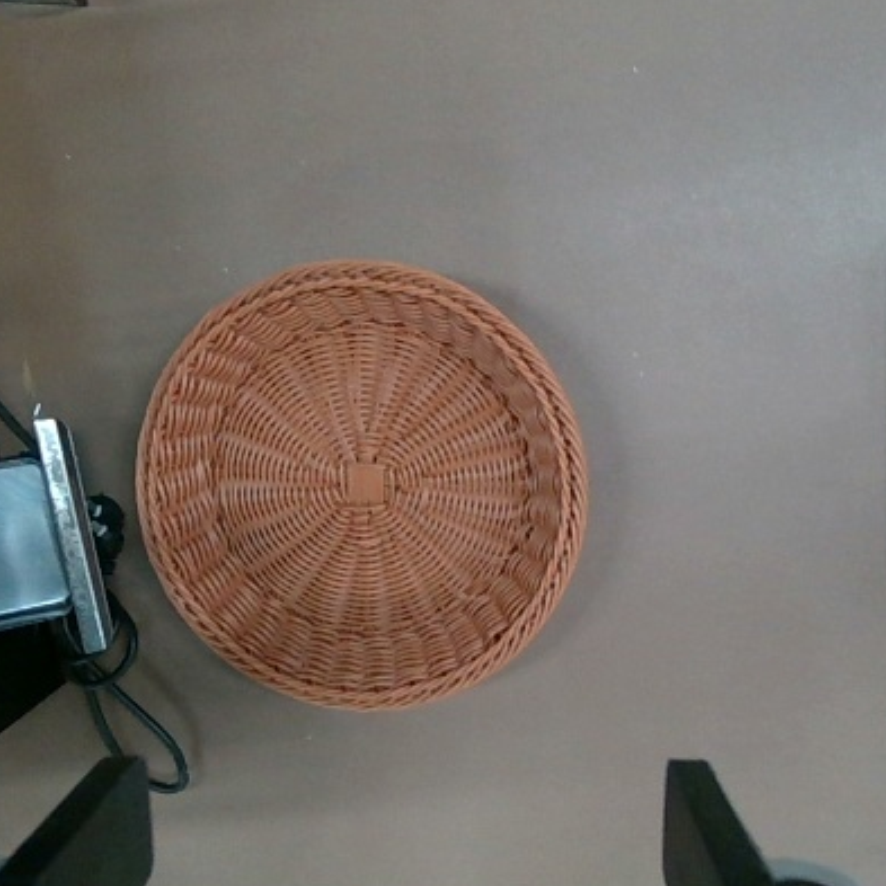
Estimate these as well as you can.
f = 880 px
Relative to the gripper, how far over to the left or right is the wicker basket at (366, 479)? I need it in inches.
Left by 2.5in
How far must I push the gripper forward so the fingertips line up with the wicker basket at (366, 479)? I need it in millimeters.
~438mm
